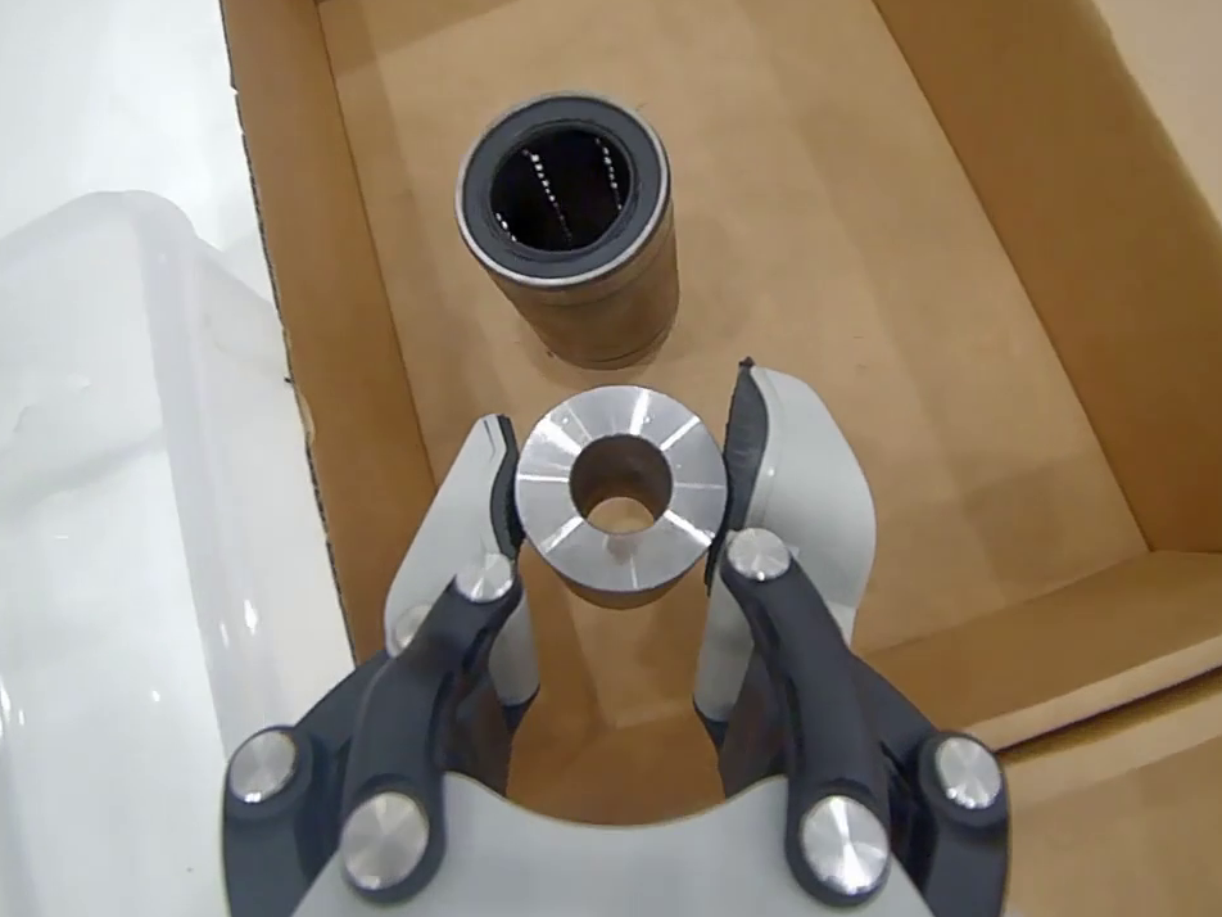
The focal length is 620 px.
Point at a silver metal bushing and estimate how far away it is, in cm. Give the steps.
Location: (555, 468)
Opposite edges: (545, 561), (699, 417)
Apparent size = √((699 − 545)² + (561 − 417)²) = 211 px
Real size ≈ 3.7 cm
Depth = focal length × real size / apparent size = 620 × 3.7 / 211 = 10.9 cm
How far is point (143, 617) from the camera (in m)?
0.210
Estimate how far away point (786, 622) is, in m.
0.080
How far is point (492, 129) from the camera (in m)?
0.146
